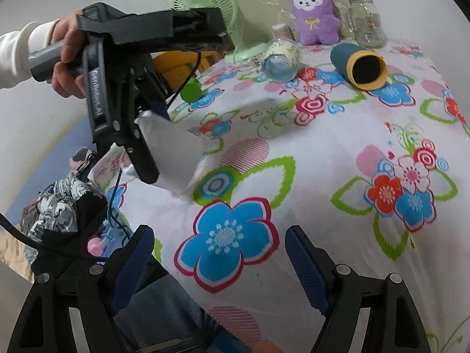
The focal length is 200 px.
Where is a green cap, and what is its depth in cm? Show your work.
Position in the image: (192, 90)
Endpoints: (185, 102), (200, 82)
Size in the image = √((200 − 185)² + (102 − 82)²) = 25 px
True size ≈ 5.7 cm
Depth = focal length × true size ÷ size in the image = 200 × 5.7 ÷ 25 = 45.6 cm
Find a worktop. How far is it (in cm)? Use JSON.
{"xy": [335, 154], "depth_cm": 17.1}
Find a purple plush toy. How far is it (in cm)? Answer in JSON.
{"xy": [314, 16], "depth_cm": 37.7}
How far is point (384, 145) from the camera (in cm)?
14.7
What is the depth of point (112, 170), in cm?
38.3
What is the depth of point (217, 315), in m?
0.120
